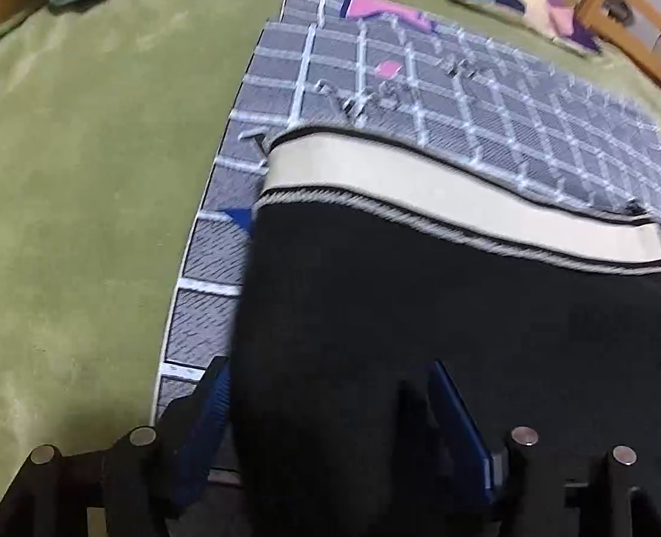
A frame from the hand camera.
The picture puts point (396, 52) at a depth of 11 inches.
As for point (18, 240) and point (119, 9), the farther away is point (119, 9).
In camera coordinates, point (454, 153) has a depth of 9 inches.
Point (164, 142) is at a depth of 8 inches.
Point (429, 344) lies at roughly 6 inches from the camera.
